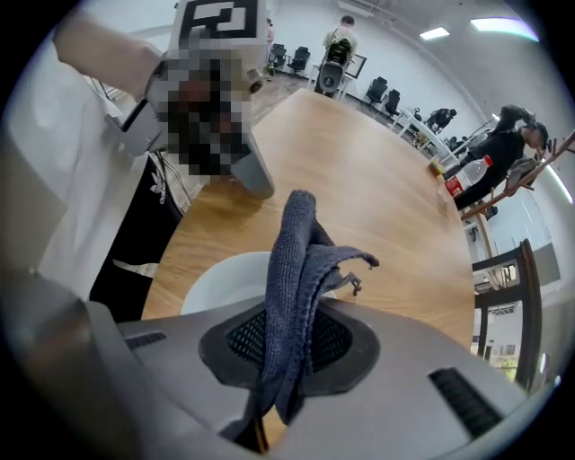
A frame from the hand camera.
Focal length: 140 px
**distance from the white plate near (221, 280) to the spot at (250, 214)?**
approx. 7.7 cm

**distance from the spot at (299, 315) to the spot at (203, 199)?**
approx. 15.9 cm

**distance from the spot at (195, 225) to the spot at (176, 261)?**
approx. 4.4 cm

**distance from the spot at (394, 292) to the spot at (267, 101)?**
approx. 323.8 cm

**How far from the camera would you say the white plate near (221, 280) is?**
approx. 11.4 cm

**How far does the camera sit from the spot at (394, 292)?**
approx. 14.9 cm

